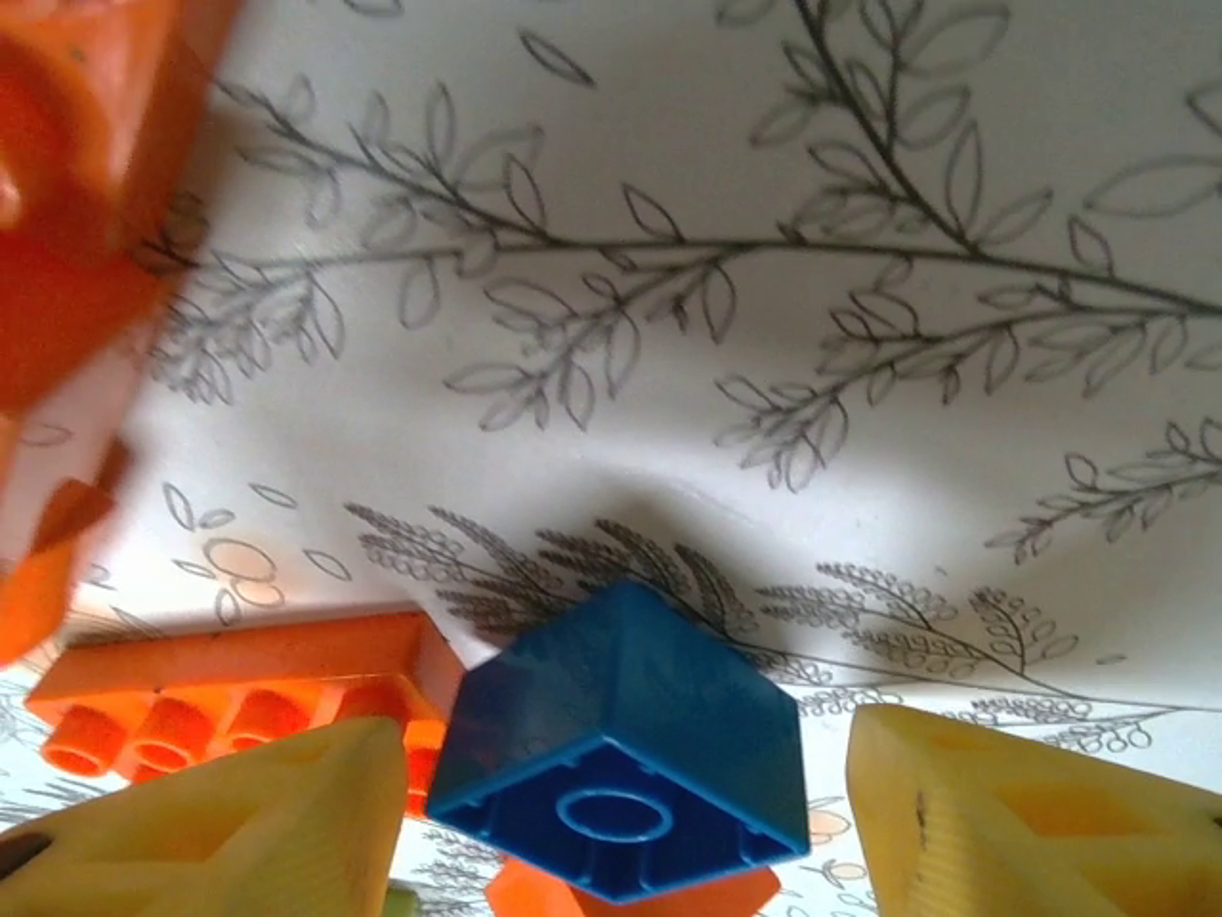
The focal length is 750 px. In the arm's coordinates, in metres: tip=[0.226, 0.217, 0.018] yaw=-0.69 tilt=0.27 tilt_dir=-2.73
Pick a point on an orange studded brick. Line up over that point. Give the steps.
Orange studded brick: pixel (231, 690)
Spot straight below the gripper: (626, 742)
Offset right in the picture: about -0.054 m
Offset up in the picture: about -0.001 m
Picture right, in the arm's axes = (cos(yaw), sin(yaw)) = (cos(-0.69), sin(-0.69)) = (0.771, -0.637)
Picture up, in the arm's axes = (-sin(yaw), cos(yaw)) = (0.637, 0.771)
Move = offset right * picture right + offset up * picture up = -0.054 * (0.771, -0.637) + (-0.001) * (0.637, 0.771) = (-0.042, 0.034) m
New position = tip + move = (0.226, 0.217) + (-0.042, 0.034) = (0.184, 0.251) m
Distance to move = sqrt((-0.042)^2 + 0.034^2) = 0.054 m
Lined up before the move (within 0.02 m)? 0.054 >= 0.02, so no
